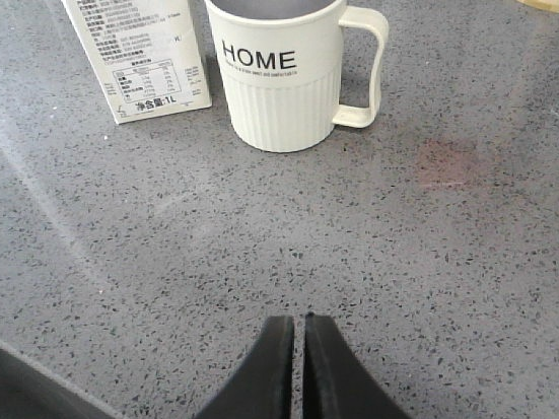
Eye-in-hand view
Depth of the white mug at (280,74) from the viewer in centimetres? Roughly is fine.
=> Its depth is about 29 cm.
